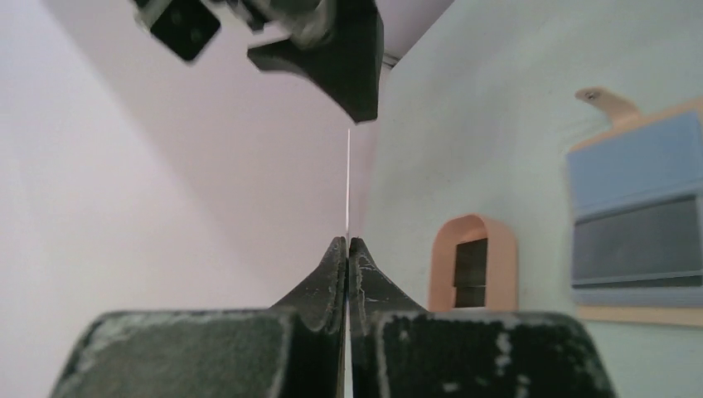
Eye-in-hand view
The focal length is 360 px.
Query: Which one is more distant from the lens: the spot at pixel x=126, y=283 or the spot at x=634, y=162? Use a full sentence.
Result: Comparing the spot at pixel x=126, y=283 with the spot at x=634, y=162, the object at greater depth is the spot at pixel x=126, y=283.
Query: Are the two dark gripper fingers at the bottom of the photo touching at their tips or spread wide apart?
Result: The tips of the gripper fingers are together or nearly touching.
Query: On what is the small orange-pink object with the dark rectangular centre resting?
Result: On the pale greenish surface.
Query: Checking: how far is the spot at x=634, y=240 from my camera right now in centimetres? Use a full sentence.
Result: The spot at x=634, y=240 sits 25.4 cm from the camera.
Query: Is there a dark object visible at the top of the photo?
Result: Yes, there is.
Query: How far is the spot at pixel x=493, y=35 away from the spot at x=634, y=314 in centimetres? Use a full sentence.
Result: As the crow flies, the spot at pixel x=493, y=35 to the spot at x=634, y=314 is 41.4 cm.
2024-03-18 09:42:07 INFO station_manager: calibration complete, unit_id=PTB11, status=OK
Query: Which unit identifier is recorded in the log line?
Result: PTB11
